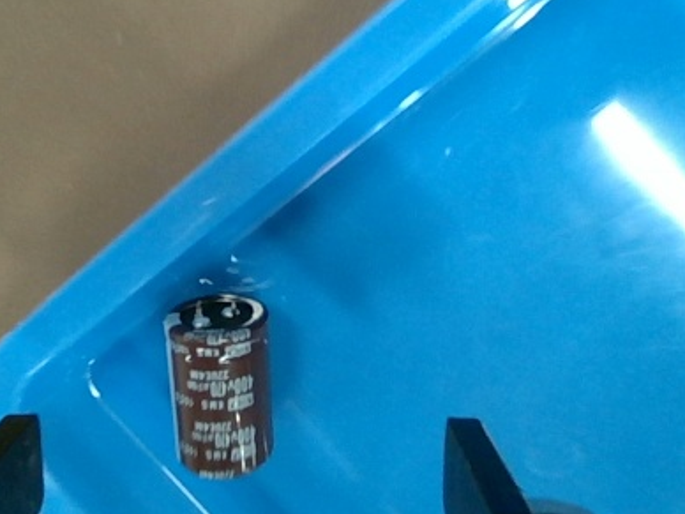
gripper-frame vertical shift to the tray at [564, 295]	Up by 3 centimeters
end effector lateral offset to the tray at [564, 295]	Right by 9 centimeters
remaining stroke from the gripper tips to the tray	3 centimeters
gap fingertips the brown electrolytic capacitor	2 centimeters
